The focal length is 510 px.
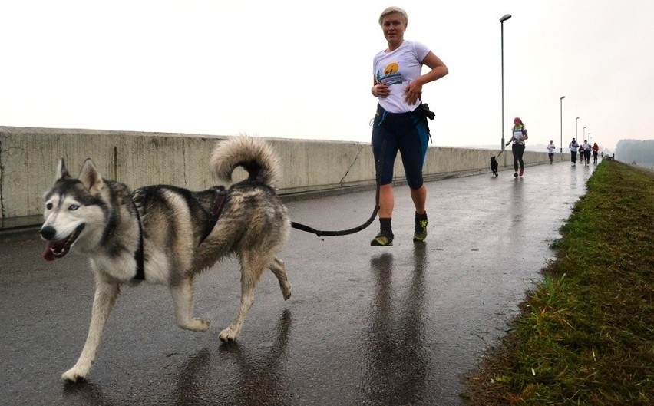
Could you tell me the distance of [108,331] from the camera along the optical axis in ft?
10.4

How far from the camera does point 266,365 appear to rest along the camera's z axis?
106 inches

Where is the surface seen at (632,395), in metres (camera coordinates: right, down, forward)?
(1.34, 0.85, 2.22)

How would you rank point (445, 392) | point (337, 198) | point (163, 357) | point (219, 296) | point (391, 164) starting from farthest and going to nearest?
point (337, 198), point (391, 164), point (219, 296), point (163, 357), point (445, 392)

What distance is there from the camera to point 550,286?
366 cm

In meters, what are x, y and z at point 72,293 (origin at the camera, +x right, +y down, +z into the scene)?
(-2.05, 0.73, 4.08)

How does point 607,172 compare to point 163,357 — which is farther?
point 607,172

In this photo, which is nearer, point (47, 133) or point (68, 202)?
point (68, 202)

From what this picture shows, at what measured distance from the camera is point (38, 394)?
2381 mm

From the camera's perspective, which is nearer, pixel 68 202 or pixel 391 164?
pixel 68 202

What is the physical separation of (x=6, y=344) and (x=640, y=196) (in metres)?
10.9

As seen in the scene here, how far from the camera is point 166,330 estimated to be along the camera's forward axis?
3211 mm

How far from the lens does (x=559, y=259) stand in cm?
495

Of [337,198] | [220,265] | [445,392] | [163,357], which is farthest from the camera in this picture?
[337,198]

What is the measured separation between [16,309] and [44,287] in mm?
629

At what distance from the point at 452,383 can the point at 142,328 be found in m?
1.95

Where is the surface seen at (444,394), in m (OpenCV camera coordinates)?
(0.54, 0.88, 2.34)

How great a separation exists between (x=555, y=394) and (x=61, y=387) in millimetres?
2305

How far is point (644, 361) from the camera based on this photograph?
8.34ft

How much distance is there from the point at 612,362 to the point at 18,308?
3.84 m

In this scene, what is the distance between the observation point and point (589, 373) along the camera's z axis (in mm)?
2424

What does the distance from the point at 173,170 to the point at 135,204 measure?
584 centimetres

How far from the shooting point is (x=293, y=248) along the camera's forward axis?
587 centimetres
